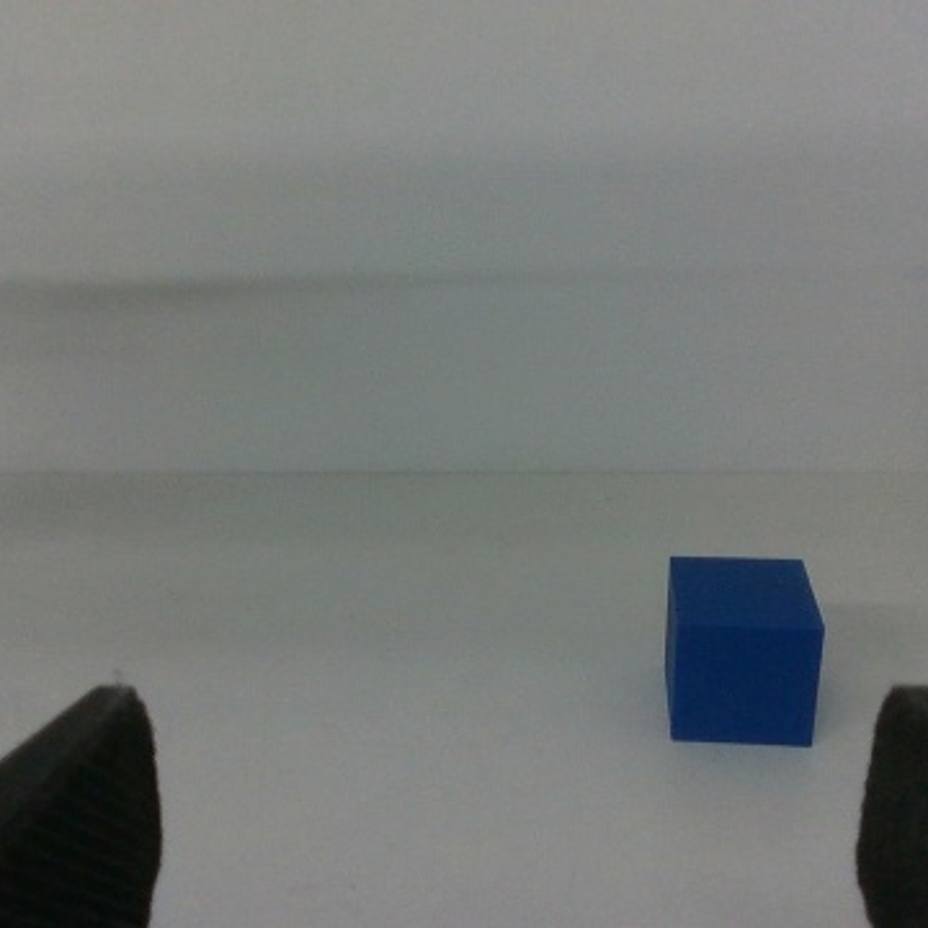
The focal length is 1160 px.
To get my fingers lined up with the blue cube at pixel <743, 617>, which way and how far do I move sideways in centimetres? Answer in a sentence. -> The left/right displacement of the blue cube at pixel <743, 617> relative to the tool tip is 9.9 centimeters right.
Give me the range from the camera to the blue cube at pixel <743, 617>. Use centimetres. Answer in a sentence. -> Seen from the camera, the blue cube at pixel <743, 617> lies at a depth of 41.3 centimeters.
